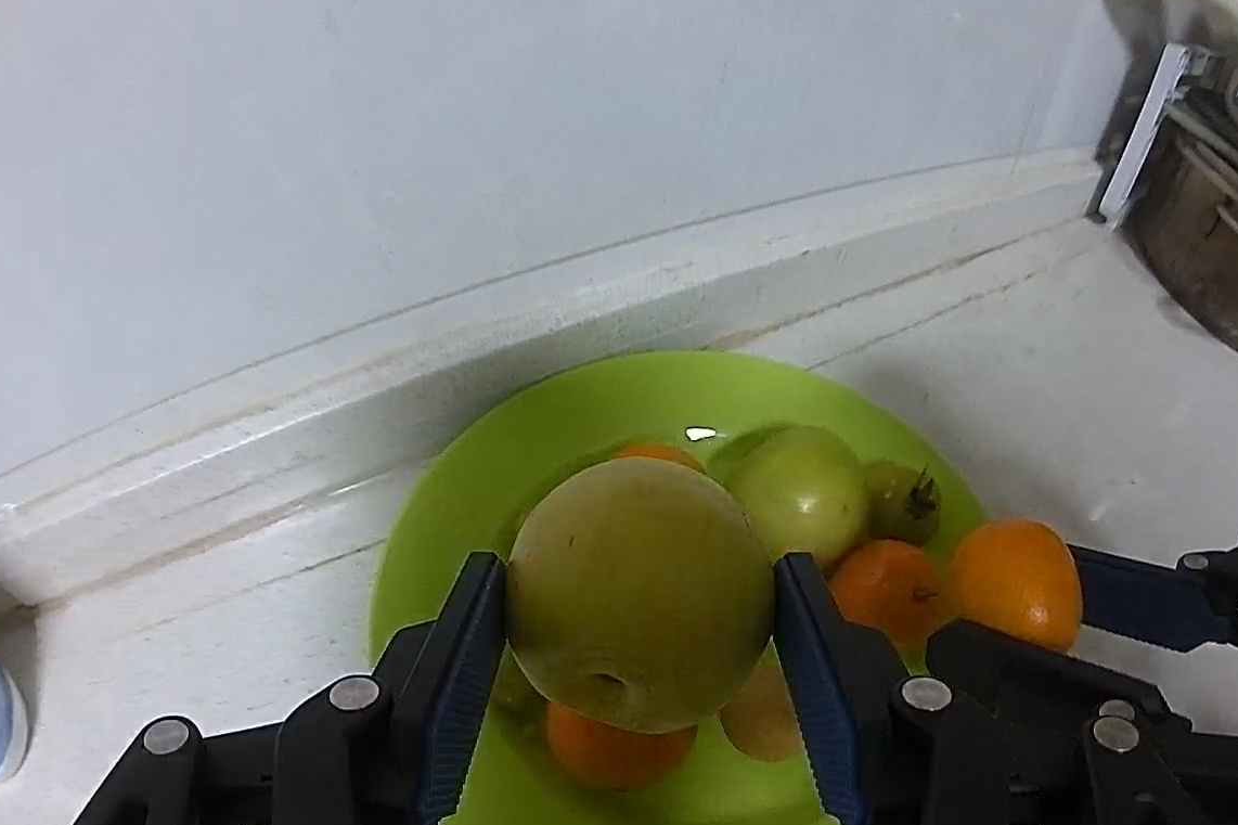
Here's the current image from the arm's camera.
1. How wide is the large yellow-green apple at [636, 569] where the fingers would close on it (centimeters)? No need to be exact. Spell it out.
five centimetres
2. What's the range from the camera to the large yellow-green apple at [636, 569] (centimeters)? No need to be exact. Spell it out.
ten centimetres
